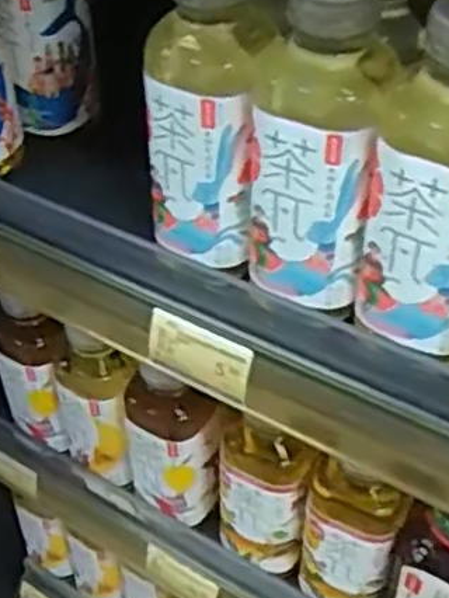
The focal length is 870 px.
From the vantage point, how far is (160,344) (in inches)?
20.14

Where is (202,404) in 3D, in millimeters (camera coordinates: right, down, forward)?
(-16, 73, 611)

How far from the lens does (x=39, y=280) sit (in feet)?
1.848

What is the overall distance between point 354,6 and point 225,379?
21.9 cm

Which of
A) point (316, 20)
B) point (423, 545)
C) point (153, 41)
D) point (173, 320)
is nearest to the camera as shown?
point (316, 20)

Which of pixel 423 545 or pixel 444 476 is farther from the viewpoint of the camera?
pixel 423 545

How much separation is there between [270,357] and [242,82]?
0.148 metres

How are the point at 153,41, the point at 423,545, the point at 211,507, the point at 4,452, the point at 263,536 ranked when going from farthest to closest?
the point at 4,452 → the point at 211,507 → the point at 263,536 → the point at 423,545 → the point at 153,41

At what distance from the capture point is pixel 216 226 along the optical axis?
47.7 centimetres

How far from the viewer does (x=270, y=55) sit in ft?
1.342

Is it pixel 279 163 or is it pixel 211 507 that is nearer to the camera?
pixel 279 163

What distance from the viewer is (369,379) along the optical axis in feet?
1.488

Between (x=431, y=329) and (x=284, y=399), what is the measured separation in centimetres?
9.5

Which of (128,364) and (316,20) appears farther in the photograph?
(128,364)

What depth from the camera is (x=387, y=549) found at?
56.9cm

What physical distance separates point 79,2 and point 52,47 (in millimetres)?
34

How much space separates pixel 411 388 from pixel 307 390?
0.056 m

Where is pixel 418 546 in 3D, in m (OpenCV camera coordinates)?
(0.118, 0.150, 0.552)

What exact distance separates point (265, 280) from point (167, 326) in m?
0.067

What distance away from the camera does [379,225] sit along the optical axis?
0.416 meters

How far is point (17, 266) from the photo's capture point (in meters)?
0.569

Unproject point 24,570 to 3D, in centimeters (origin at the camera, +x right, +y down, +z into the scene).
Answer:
(-21.6, 29.2, 94.2)

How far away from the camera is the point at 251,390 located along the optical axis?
1.621ft
